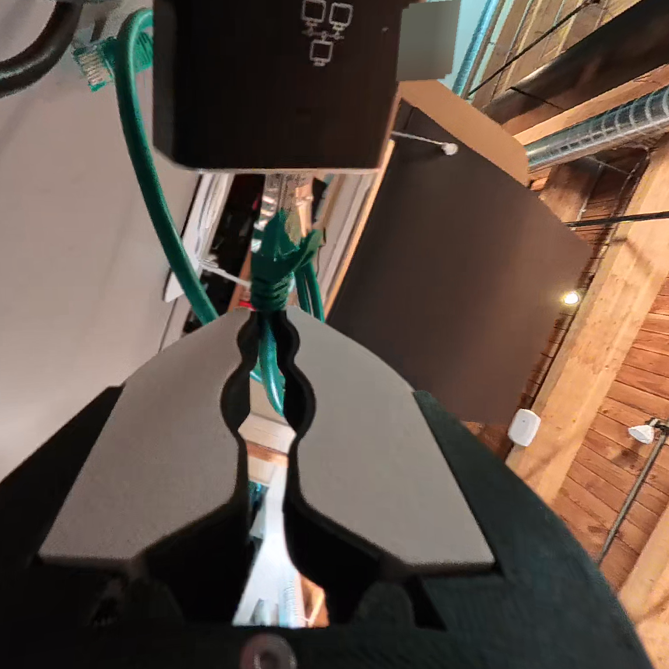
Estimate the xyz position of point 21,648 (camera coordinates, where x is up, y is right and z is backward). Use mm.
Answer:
(-37, -37, -49)

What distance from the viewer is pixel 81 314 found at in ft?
0.741

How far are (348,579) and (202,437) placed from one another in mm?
33

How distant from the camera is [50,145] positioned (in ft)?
0.470

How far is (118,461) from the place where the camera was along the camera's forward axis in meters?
0.074

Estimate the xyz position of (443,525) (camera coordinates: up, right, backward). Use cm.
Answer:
(-2.9, 1.5, -7.3)

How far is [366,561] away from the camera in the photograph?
0.067m

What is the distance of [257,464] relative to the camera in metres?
3.855

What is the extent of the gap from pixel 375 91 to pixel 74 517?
95 mm

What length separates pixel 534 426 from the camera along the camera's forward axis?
3.549 meters

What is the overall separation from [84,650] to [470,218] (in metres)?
0.531

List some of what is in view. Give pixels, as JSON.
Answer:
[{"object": "green cord", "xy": [273, 265]}]

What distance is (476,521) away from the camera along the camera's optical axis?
7.4 centimetres

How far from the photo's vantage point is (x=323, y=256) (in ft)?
1.423

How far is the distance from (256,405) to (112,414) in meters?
4.246
